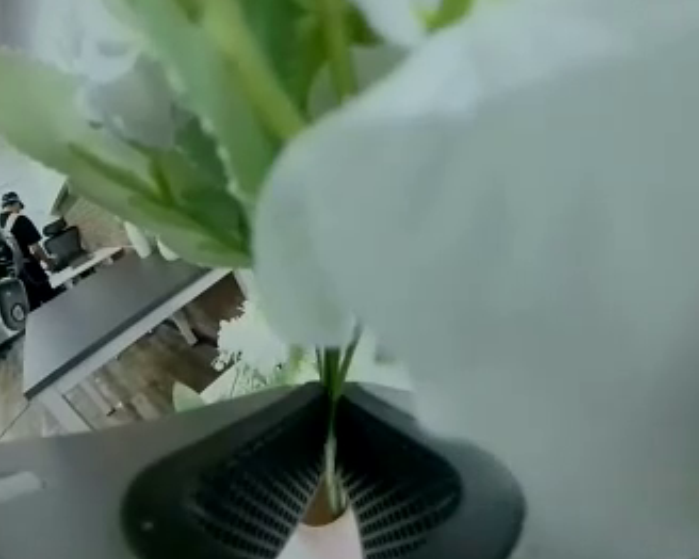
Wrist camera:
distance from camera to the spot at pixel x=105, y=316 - 3.0 feet
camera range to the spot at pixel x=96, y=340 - 2.5 feet
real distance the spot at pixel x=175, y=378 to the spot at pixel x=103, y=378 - 2.0 feet
